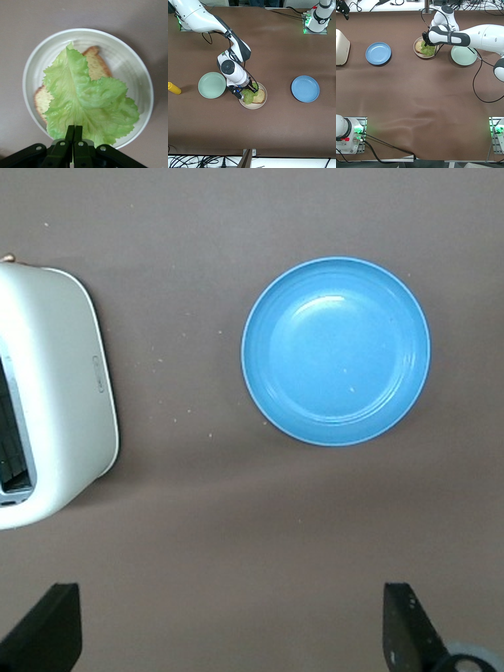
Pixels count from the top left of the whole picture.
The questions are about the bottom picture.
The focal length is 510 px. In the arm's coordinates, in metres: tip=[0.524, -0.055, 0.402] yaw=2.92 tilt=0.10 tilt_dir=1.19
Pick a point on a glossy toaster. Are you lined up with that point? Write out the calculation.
Glossy toaster: at (36, 361)
Going straight down, the gripper lands at: (262, 387)
Gap right in the image ≈ -0.176 m
Gap up in the image ≈ 0.049 m
Image right, in the arm's axes = (cos(yaw), sin(yaw)) = (cos(2.92), sin(2.92)) = (-0.976, 0.220)
Image up, in the arm's axes = (-sin(yaw), cos(yaw)) = (-0.220, -0.976)
Move = gap right * image right + gap up * image up = -0.176 * (-0.976, 0.220) + 0.049 * (-0.220, -0.976) = (0.161, -0.087) m
Goal = tip + move = (0.524, -0.055) + (0.161, -0.087) = (0.685, -0.142) m
Length of the move = sqrt(0.161^2 + (-0.087)^2) = 0.183 m
Lined up (within 0.02 m)? 0.183 >= 0.02, so no
